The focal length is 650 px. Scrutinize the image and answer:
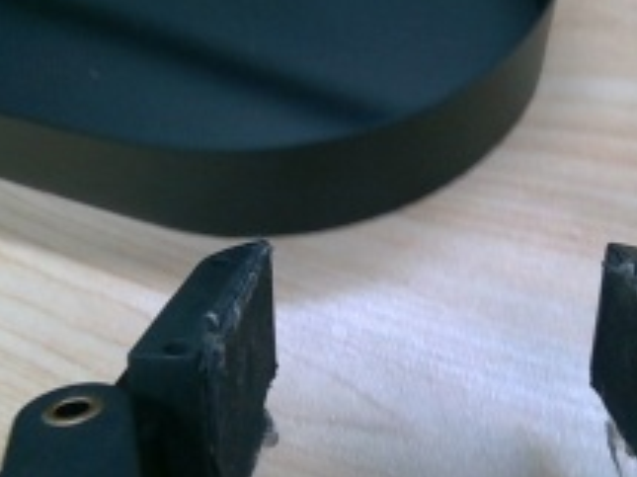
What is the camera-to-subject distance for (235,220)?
0.485ft

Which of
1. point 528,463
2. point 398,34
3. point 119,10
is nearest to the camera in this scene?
point 528,463

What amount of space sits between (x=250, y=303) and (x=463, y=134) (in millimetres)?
76

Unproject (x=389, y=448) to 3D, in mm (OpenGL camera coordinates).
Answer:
(14, -40, -119)

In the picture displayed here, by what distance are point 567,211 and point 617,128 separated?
32 millimetres

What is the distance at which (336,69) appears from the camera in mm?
184

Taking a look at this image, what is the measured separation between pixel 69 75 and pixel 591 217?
0.150 metres

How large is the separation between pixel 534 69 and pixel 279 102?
0.221 feet

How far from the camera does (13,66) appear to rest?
0.658 feet

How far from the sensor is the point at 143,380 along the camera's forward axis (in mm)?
70

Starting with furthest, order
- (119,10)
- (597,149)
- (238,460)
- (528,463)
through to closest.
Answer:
(119,10)
(597,149)
(528,463)
(238,460)

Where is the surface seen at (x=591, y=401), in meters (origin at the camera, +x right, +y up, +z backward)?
(0.053, -0.032, -0.119)

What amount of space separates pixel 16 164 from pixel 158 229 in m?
0.038

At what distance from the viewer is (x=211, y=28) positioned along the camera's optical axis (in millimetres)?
201

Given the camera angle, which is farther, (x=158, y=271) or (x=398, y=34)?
(x=398, y=34)

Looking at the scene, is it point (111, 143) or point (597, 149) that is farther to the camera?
point (597, 149)

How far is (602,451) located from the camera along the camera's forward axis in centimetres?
11.3

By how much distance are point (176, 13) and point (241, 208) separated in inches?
3.66

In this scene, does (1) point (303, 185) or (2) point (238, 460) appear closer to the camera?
(2) point (238, 460)

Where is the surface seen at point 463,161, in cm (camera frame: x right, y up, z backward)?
(3.5, 1.8, -15.2)

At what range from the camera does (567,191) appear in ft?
0.493

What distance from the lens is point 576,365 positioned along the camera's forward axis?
12.4 cm

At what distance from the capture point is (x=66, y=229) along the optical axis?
16.2cm
